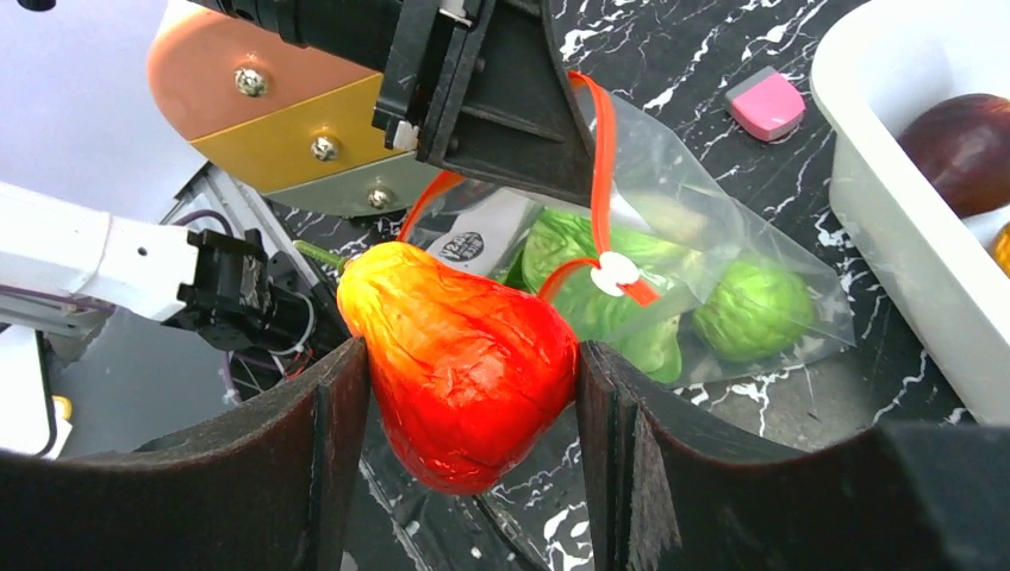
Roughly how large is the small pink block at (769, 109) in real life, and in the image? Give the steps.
Physical span ≈ 5.6 cm
Edge pixels: (747, 79), (788, 134)
Span in the image = √((788 - 747)² + (134 - 79)²) = 69 px
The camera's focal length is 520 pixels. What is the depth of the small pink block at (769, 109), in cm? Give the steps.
Distance from the camera = focal length × physical span / span in the image = 520 × 5.6 / 69 = 42.2 cm
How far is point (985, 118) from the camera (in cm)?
29.6
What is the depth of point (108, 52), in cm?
54.0
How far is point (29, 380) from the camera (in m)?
0.647
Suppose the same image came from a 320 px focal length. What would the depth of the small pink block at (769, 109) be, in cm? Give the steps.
Distance from the camera = focal length × physical span / span in the image = 320 × 5.6 / 69 = 26.0 cm
